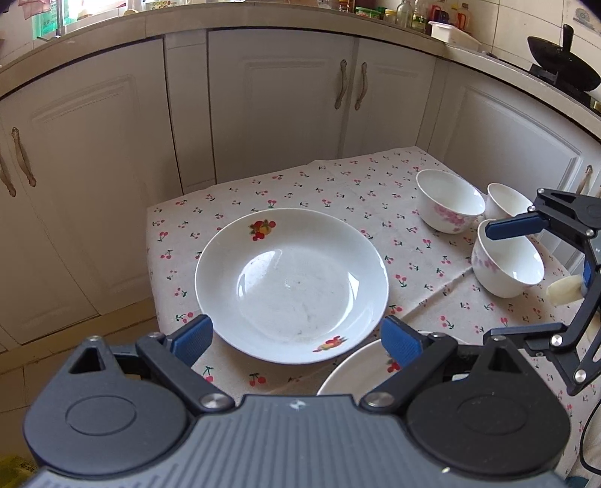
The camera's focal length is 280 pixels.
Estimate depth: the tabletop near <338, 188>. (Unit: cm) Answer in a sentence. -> The distance from the camera to the tabletop near <338, 188> is 41.4 cm.
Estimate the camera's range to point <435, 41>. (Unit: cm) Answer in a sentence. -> Measured from the camera, point <435, 41> is 58.6 cm away.
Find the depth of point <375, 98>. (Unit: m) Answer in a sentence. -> Along the camera's viewing axis, point <375, 98> is 0.712 m out.
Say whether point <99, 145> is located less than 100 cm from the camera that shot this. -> yes
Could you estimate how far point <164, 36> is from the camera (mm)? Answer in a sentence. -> Looking through the camera, point <164, 36> is about 357 mm away.
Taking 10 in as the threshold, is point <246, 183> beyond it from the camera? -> yes
